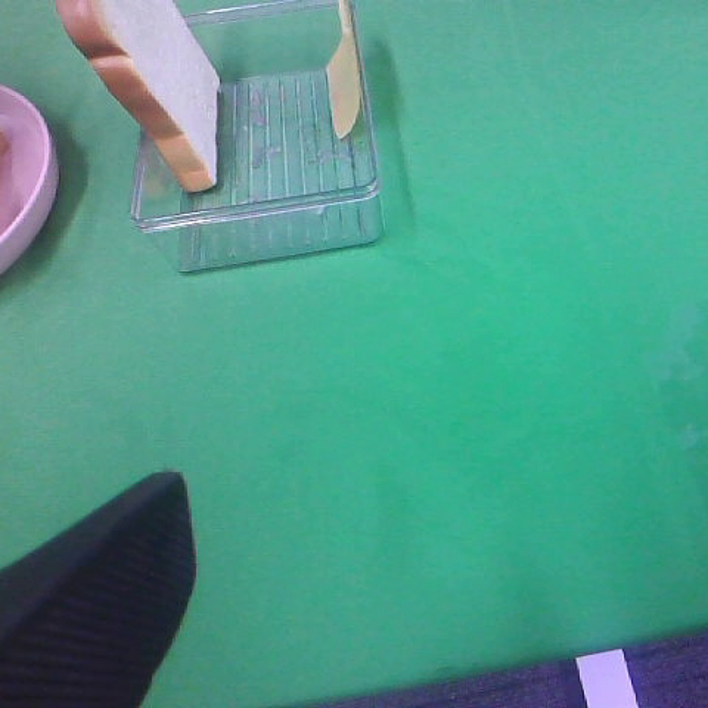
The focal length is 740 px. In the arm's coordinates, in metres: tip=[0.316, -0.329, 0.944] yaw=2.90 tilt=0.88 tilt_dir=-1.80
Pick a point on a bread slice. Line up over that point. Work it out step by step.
Bread slice: pixel (140, 44)
Spot straight below the gripper: (456, 655)
Offset right in the image ≈ -0.167 m
Offset up in the image ≈ 0.295 m
Image right, in the arm's axes = (cos(yaw), sin(yaw)) = (cos(2.90), sin(2.90)) = (-0.971, 0.239)
Image up, in the arm's axes = (-sin(yaw), cos(yaw)) = (-0.239, -0.971)
Move = offset right × image right + offset up × image up = -0.167 × (-0.971, 0.239) + 0.295 × (-0.239, -0.971) = (0.092, -0.326) m
New position = tip + move = (0.316, -0.329) + (0.092, -0.326) = (0.408, -0.655) m
Distance to move = √(0.092² + (-0.326)²) = 0.339 m
Lined up to begin with (within 0.02 m)? 0.339 ≥ 0.02, so no
